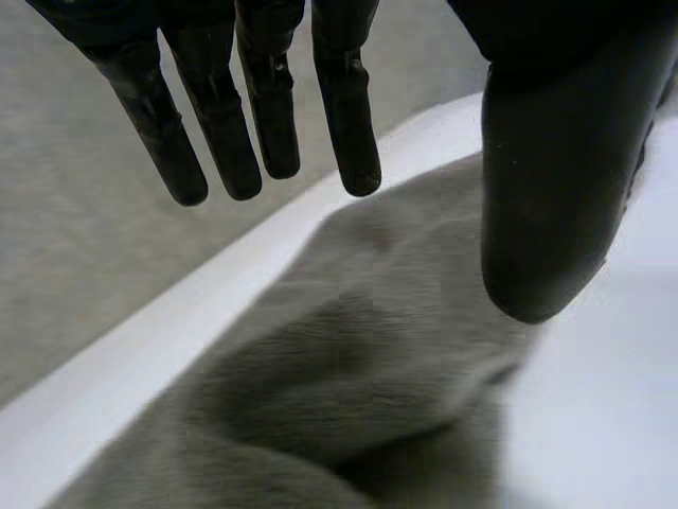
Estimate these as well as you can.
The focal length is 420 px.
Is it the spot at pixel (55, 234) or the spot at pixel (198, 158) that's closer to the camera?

The spot at pixel (55, 234) is in front.

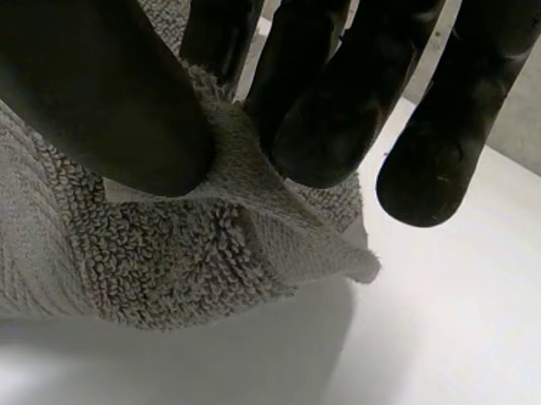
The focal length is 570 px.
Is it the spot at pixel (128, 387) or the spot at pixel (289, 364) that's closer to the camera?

The spot at pixel (128, 387) is in front.

